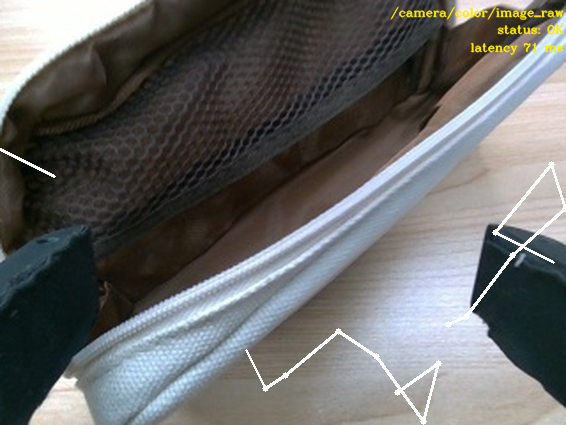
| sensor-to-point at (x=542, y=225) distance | 0.19 metres. |
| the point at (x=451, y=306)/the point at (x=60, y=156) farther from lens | The point at (x=451, y=306). |
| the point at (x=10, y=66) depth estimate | 0.27 metres. |
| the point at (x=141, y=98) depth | 0.13 metres. |
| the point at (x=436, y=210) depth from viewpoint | 0.20 metres. |
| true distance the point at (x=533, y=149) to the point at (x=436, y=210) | 0.07 metres. |
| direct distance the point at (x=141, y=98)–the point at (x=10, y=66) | 0.22 metres. |
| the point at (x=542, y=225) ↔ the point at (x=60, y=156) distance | 0.21 metres. |
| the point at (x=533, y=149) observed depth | 0.22 metres. |
